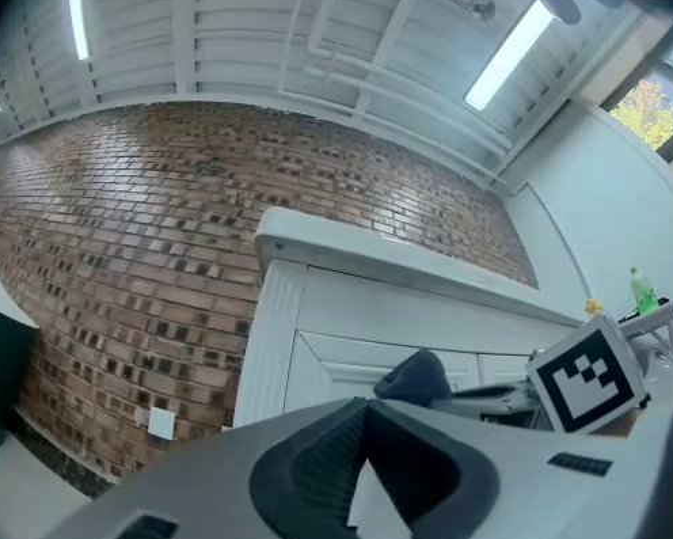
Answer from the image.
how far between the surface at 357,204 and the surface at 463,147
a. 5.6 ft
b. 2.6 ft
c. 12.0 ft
a
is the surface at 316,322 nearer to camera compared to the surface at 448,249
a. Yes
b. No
a
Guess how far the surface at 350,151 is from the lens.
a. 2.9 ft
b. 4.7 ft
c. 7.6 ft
b
